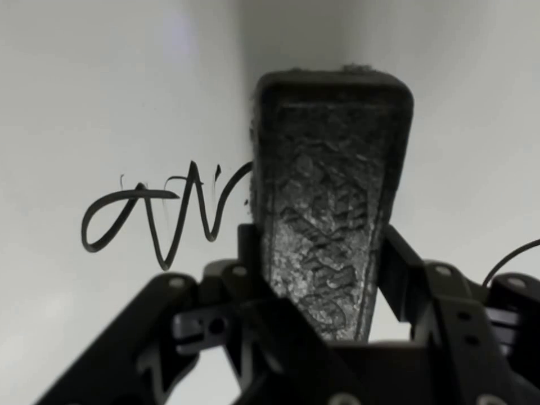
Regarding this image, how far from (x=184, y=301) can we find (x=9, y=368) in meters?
0.231

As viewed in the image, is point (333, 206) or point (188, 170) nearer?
point (333, 206)

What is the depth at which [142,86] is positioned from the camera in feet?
0.689

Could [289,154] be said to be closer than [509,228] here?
Yes

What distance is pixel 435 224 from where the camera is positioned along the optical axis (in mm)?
243

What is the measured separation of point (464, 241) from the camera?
0.246 m

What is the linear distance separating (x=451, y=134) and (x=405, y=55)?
4.9 centimetres

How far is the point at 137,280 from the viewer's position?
0.800 ft

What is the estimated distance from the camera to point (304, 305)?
159 mm

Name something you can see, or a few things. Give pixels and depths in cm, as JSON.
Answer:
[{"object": "dark scribble", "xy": [151, 219], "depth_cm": 23.1}]

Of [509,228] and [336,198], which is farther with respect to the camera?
[509,228]

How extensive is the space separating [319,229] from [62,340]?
203 mm

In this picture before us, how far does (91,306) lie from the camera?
0.815ft

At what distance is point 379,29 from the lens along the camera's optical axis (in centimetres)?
20.7

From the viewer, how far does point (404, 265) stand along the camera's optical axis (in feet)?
0.450

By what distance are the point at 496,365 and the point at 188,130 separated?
0.576 feet

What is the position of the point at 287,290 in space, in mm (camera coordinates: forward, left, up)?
(157, -6, -33)

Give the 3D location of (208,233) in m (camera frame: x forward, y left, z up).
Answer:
(0.235, 0.035, -0.018)
